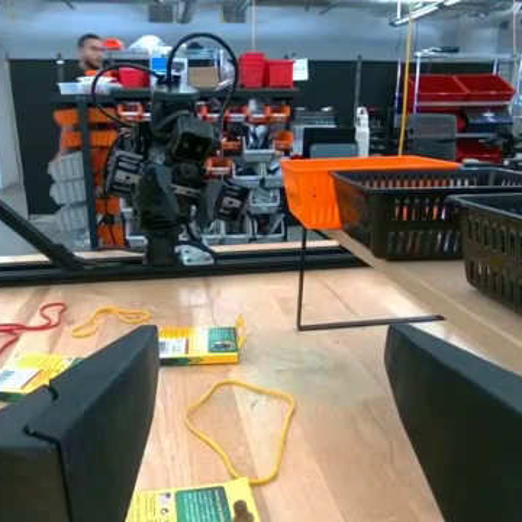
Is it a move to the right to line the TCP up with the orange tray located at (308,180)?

yes

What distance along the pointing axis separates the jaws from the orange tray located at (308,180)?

Roughly 33.7 cm.

